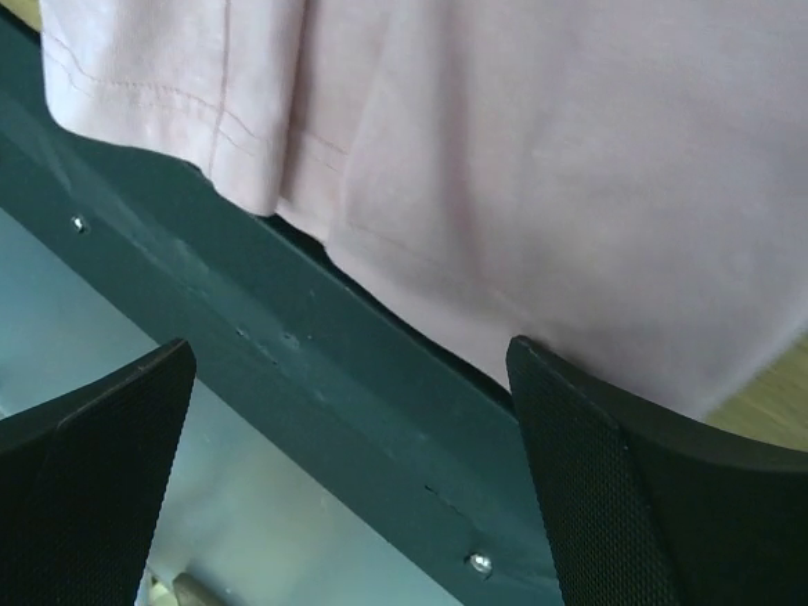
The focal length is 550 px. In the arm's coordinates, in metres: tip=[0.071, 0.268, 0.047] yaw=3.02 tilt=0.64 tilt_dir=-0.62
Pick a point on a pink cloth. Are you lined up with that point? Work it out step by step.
Pink cloth: pixel (541, 141)
Where the gripper would land, going straight down: (394, 302)
Offset right in the image ≈ 0.035 m
Offset up in the image ≈ 0.055 m
Image right, in the arm's axes = (cos(yaw), sin(yaw)) = (cos(3.02), sin(3.02)) = (-0.993, 0.121)
Image up, in the arm's axes = (-sin(yaw), cos(yaw)) = (-0.121, -0.993)
Move = offset right · image right + offset up · image up = 0.035 · (-0.993, 0.121) + 0.055 · (-0.121, -0.993) = (-0.041, -0.050) m
New position = tip + move = (0.071, 0.268) + (-0.041, -0.050) = (0.030, 0.218) m
Length of the move = √((-0.041)² + (-0.050)²) = 0.065 m
Lined up (within 0.02 m)? 0.065 ≥ 0.02, so no
